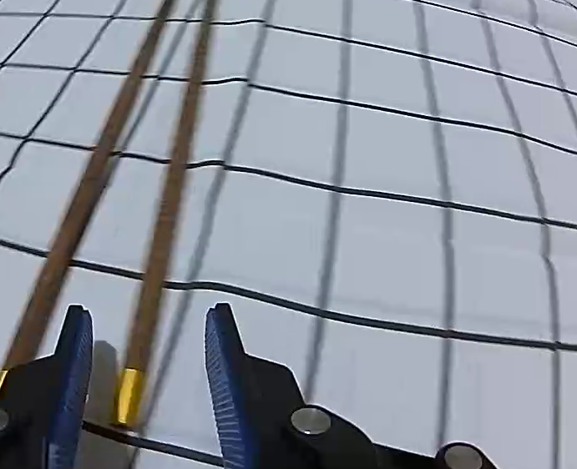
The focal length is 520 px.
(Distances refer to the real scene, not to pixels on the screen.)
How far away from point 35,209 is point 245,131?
8.1cm

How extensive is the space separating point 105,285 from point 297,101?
106mm

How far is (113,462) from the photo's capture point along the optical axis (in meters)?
0.116

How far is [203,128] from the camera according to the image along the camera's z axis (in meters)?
0.187

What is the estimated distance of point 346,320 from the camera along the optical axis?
5.82 inches

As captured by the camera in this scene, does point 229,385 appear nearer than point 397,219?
Yes

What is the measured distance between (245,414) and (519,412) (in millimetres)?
95

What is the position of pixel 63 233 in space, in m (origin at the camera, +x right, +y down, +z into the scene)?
(-0.070, 0.000, 0.152)

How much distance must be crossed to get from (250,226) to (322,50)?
106 millimetres

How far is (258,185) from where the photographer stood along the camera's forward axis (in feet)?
0.567

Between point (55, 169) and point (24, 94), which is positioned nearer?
point (55, 169)

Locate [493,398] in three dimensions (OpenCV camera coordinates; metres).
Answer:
(0.063, 0.047, 0.138)

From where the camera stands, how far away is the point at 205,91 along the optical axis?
200 mm

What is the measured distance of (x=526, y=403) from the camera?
0.451 ft

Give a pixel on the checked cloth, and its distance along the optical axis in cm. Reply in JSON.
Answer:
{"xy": [473, 168], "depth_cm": 18.9}

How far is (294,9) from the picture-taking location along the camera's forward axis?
24.3 cm

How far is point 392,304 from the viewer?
0.500 feet
